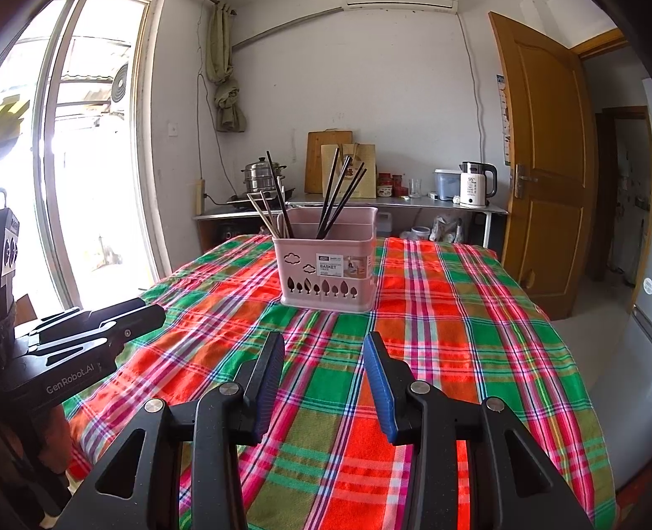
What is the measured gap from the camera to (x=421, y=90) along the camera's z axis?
4.412 feet

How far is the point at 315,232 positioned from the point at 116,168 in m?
1.627

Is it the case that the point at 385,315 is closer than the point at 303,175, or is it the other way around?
the point at 385,315

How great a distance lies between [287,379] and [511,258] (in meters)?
1.451

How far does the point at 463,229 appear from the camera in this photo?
150.7 centimetres

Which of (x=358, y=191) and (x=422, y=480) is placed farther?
(x=358, y=191)

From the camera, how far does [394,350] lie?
0.289 meters

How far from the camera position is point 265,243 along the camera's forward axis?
0.728 metres

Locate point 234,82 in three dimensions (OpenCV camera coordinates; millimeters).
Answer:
(-689, -1413, 1523)

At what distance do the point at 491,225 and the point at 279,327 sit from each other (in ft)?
4.304

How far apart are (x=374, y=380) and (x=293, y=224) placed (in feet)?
1.112

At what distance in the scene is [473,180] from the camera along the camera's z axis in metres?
1.092

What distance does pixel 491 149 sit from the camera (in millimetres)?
1361

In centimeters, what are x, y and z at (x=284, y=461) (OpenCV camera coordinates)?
(-3.3, 16.1, 16.4)

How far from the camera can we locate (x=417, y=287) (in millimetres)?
435

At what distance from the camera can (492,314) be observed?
33.1cm

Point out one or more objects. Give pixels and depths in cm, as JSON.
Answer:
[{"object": "kettle", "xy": [476, 184], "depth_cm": 109.2}]

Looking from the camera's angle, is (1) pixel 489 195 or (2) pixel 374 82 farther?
(2) pixel 374 82
